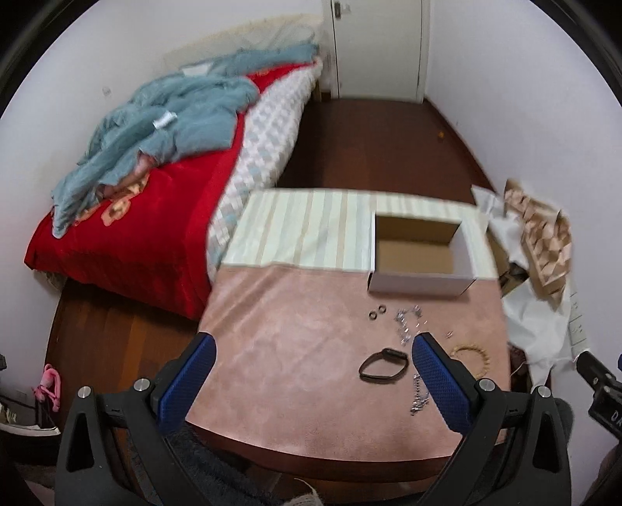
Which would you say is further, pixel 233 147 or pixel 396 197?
pixel 233 147

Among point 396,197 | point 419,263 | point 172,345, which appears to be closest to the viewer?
point 419,263

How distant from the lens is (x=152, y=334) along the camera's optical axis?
84.5 centimetres

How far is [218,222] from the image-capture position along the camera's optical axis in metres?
0.48

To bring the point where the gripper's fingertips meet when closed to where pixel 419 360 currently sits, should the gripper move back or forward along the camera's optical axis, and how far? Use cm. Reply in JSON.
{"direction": "back", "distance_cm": 3.1}

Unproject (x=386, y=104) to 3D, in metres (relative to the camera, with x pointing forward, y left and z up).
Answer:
(1.799, -0.688, 1.501)

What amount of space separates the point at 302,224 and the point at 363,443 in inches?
16.67

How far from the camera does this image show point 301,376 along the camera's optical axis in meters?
0.34

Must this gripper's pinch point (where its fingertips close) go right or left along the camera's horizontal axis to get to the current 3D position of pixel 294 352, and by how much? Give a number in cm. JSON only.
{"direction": "left", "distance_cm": 2.9}

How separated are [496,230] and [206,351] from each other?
3.233ft

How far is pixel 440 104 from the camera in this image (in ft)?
4.93

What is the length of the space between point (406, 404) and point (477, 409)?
30.8 centimetres

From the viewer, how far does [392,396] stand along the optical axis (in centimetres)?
31.0

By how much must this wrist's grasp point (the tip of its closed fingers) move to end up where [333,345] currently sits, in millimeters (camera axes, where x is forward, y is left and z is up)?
(233, -33, -94)

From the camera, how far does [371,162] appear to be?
1300mm

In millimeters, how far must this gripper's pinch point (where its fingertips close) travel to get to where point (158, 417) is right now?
93

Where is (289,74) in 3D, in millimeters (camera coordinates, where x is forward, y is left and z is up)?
(1104, 145, 1146)

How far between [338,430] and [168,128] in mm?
954

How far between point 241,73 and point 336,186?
1239mm

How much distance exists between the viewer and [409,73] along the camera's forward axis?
158.4 cm

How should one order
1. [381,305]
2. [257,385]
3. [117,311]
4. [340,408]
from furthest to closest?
[117,311] > [381,305] > [257,385] > [340,408]

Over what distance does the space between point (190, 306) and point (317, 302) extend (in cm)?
38.6

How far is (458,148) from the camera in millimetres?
1361

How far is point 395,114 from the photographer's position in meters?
1.66

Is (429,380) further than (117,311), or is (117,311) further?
(117,311)

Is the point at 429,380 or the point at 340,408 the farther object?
the point at 340,408

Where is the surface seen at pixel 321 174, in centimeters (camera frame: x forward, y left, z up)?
(126.7, -4.7, 49.6)
